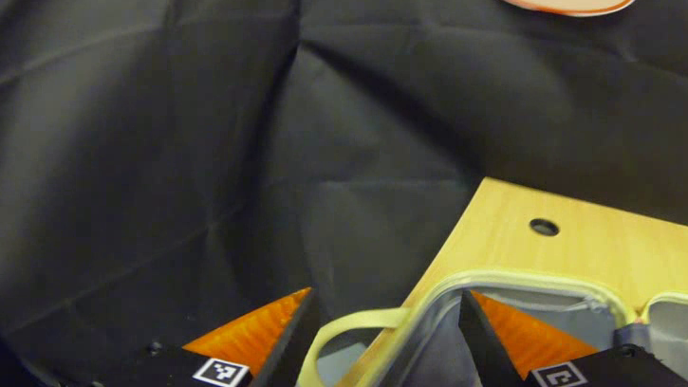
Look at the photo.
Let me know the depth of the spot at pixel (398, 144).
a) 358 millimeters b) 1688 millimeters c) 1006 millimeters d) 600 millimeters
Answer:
d
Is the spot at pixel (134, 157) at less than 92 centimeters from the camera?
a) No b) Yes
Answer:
b
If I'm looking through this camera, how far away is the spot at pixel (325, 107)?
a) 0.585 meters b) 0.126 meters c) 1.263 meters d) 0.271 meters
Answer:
a
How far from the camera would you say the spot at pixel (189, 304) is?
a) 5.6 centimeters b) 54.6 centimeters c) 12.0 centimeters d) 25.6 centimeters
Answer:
b
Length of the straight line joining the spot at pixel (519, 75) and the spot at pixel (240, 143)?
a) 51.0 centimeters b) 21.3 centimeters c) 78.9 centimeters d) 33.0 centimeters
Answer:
a
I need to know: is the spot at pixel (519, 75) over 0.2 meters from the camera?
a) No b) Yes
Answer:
b
